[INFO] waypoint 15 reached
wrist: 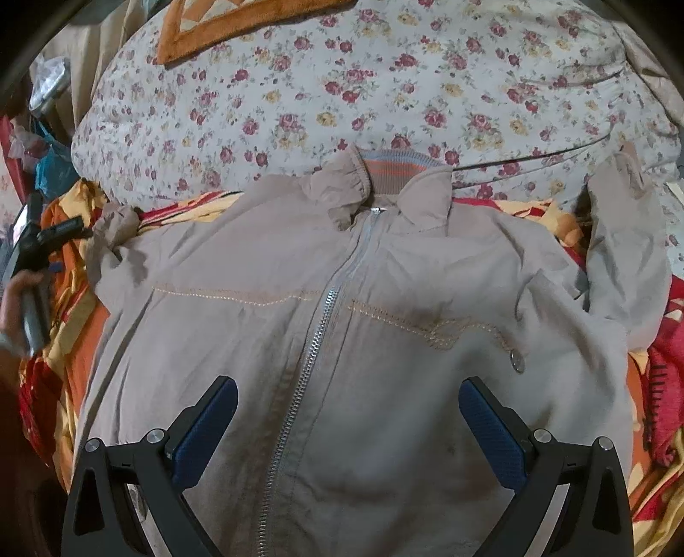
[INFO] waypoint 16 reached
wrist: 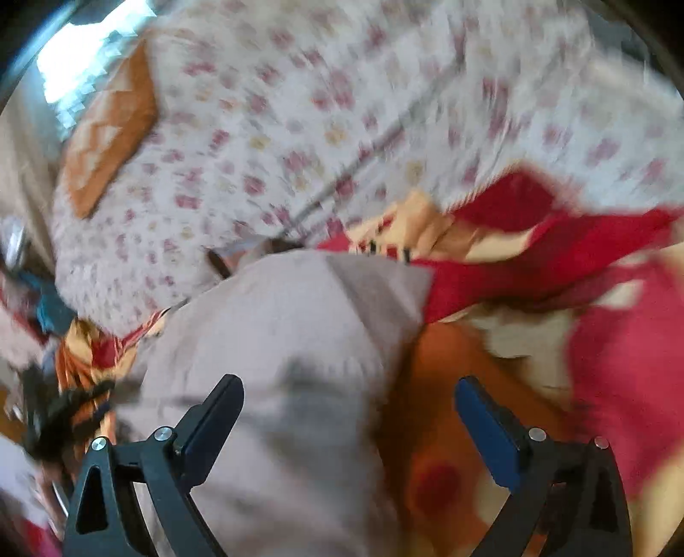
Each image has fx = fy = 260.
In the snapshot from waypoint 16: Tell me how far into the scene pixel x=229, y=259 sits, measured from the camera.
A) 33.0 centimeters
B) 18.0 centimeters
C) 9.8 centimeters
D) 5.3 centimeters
A) 33.0 centimeters

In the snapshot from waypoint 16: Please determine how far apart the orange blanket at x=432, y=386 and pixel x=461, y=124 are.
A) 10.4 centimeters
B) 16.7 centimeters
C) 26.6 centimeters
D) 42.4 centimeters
C) 26.6 centimeters

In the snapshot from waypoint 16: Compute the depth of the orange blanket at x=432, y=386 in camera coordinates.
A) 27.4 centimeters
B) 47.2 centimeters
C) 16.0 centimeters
C) 16.0 centimeters

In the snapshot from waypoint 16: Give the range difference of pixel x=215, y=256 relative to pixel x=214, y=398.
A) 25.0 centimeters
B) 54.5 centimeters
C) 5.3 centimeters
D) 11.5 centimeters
A) 25.0 centimeters

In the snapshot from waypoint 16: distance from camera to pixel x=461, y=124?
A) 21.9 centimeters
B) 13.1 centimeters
A) 21.9 centimeters

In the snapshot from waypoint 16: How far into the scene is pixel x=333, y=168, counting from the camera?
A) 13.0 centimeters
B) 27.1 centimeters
B) 27.1 centimeters

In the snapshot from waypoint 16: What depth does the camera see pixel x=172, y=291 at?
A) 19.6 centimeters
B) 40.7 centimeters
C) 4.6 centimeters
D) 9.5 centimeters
B) 40.7 centimeters

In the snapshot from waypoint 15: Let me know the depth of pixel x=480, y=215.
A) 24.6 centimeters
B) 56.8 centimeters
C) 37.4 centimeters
A) 24.6 centimeters

